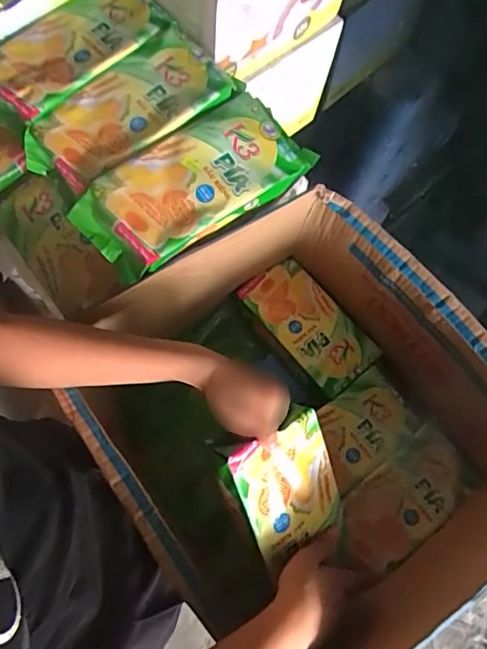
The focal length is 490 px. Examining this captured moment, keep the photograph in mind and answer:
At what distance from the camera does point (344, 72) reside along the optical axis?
0.80 meters

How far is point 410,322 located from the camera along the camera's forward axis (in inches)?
24.78

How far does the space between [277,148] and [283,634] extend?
466 mm

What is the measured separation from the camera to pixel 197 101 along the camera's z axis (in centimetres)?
52.8

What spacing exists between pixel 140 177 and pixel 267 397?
261 mm

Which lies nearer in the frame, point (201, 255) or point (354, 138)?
point (201, 255)

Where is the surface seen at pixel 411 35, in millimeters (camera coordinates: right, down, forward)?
(271, -464, 788)

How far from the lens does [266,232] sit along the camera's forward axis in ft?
2.01

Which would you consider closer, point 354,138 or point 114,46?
point 114,46

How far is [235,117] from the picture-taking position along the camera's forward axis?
53.0cm

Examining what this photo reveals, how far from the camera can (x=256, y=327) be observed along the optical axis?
2.438 feet

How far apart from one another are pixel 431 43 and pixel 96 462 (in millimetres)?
792

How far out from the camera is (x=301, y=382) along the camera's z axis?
72.1cm

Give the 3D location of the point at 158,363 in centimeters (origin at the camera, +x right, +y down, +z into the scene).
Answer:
(-8.1, 3.8, 46.7)

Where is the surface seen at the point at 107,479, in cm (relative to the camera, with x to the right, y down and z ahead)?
(-13.1, 14.9, 47.1)

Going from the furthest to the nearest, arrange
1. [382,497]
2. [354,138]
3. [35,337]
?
[354,138] > [382,497] > [35,337]

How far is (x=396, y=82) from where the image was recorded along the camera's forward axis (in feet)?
2.97

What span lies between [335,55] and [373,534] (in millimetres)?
698

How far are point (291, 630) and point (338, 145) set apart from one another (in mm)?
1028

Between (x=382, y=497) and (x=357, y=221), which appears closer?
(x=357, y=221)

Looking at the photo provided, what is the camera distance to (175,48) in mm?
540

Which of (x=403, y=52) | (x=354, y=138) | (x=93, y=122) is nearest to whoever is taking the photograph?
(x=93, y=122)

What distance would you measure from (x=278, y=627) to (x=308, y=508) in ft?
0.39
